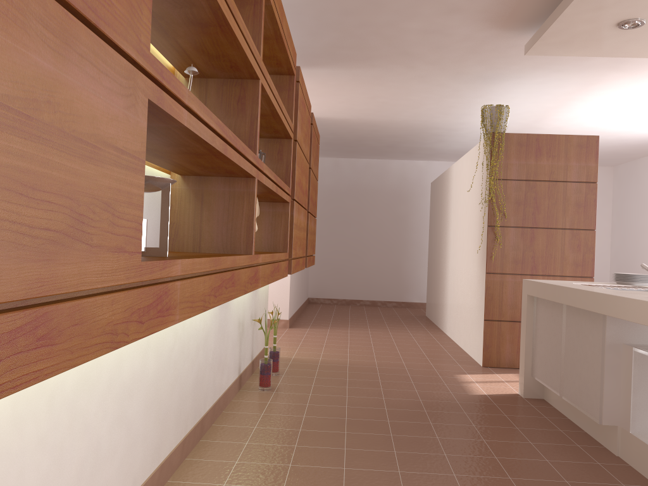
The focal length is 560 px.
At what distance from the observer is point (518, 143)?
4769mm

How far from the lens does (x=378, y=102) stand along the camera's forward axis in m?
5.87

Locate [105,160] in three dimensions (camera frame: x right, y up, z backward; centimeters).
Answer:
(-30, 11, -76)

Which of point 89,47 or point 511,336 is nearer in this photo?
point 89,47

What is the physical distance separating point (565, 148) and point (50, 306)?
4819 mm

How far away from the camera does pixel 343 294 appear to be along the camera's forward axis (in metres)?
9.54

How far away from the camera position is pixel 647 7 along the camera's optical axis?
10.2 ft

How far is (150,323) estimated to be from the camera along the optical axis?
96cm

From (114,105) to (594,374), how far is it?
2.76 m

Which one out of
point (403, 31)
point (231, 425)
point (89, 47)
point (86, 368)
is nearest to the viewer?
point (89, 47)

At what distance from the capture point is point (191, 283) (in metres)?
1.20

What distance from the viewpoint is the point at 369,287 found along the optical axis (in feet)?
31.3

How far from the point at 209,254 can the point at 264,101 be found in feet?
2.71

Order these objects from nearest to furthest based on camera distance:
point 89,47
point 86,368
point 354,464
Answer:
point 89,47 < point 86,368 < point 354,464

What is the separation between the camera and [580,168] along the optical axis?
474cm

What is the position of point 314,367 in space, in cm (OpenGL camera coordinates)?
(-8, -100, -447)

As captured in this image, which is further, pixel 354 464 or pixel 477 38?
pixel 477 38

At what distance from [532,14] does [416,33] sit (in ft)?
2.57

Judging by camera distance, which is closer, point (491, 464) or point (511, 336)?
point (491, 464)

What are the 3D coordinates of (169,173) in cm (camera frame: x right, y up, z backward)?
(-53, 24, -193)

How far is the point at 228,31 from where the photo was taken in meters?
1.51

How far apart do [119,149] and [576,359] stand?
9.52ft

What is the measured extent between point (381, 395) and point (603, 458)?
1.39 meters
